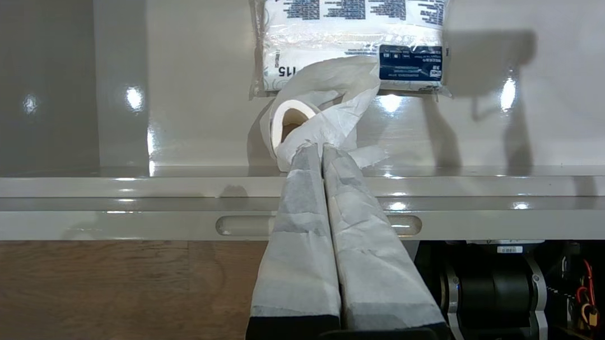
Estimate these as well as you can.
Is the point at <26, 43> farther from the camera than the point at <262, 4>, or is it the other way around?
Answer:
The point at <262, 4>
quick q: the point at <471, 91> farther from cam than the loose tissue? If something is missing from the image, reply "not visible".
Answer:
Yes
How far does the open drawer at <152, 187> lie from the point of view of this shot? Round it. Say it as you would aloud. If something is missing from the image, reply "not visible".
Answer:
Twenty-seven centimetres
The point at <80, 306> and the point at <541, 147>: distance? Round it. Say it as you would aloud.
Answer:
Ninety-five centimetres
